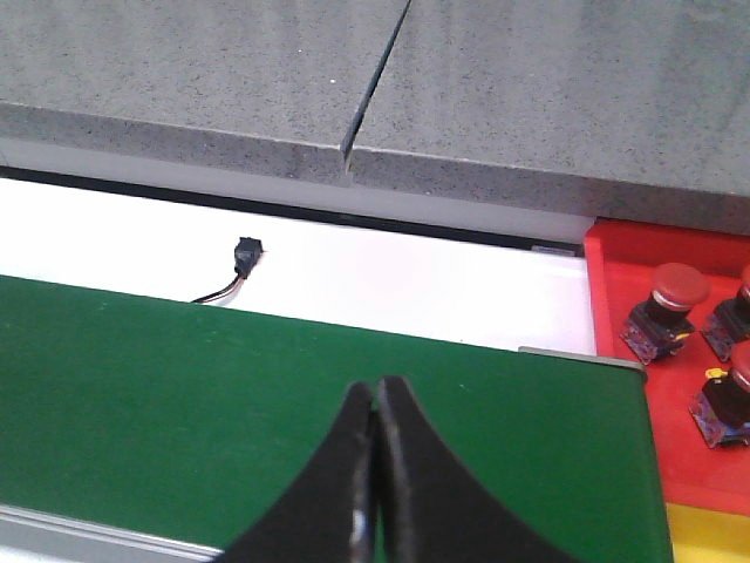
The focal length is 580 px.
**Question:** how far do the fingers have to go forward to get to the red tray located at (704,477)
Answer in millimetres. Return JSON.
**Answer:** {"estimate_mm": 214}

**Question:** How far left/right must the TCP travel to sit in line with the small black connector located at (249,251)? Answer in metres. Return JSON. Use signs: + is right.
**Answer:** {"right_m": -0.115}

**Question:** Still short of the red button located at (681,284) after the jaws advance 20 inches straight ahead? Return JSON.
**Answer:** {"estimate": false}

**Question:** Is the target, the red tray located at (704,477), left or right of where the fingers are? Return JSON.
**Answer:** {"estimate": "right"}

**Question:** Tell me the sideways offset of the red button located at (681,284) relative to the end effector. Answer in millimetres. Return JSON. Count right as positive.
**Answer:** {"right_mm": 208}

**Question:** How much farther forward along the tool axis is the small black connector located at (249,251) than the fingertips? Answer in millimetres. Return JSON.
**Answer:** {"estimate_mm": 386}

